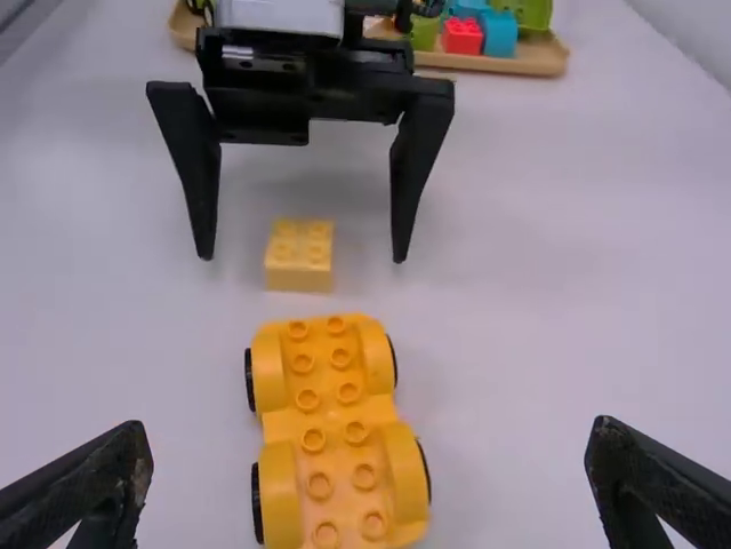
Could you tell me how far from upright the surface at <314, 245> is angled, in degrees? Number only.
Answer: 89
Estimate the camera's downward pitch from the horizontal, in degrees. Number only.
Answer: 49
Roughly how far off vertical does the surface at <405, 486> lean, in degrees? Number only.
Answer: 68
